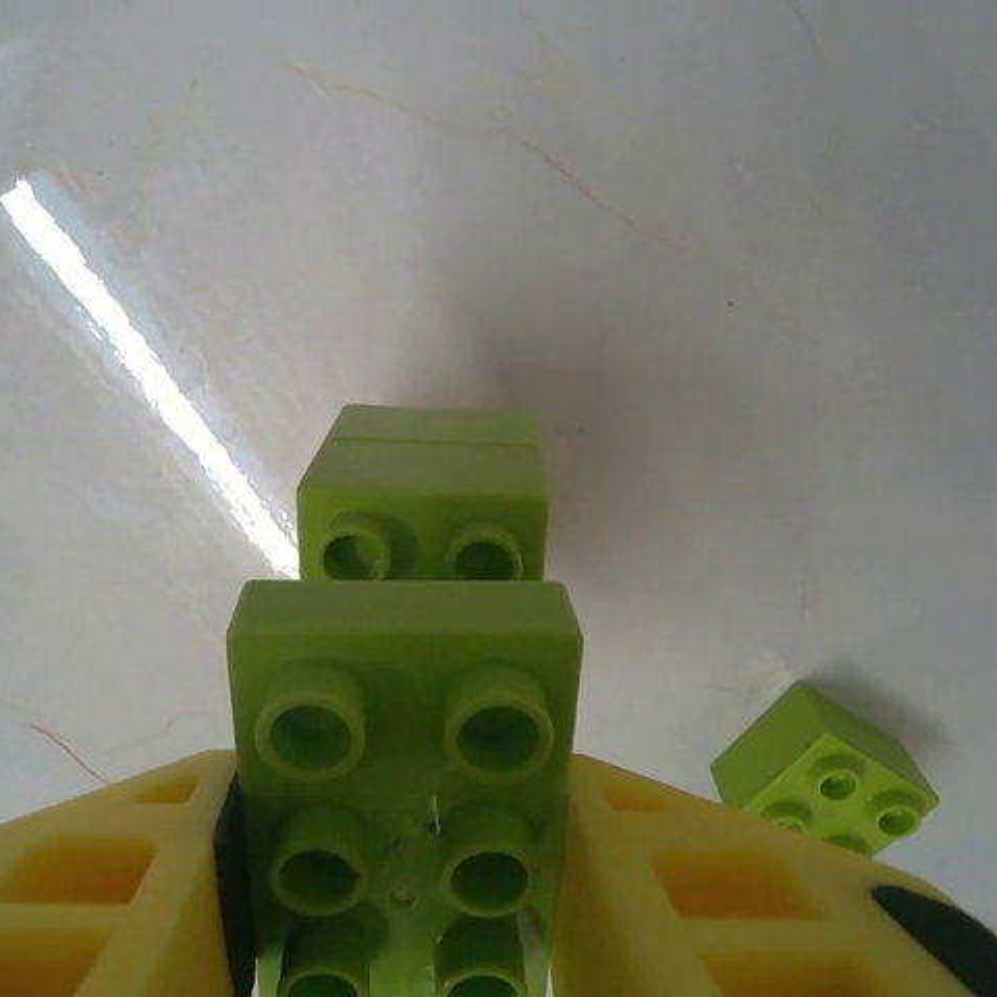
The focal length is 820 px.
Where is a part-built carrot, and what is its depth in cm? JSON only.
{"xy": [424, 493], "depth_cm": 10.1}
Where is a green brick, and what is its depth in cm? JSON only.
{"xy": [403, 728], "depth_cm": 7.8}
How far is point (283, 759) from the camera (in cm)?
7.5
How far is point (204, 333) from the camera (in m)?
0.17
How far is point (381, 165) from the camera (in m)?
0.16
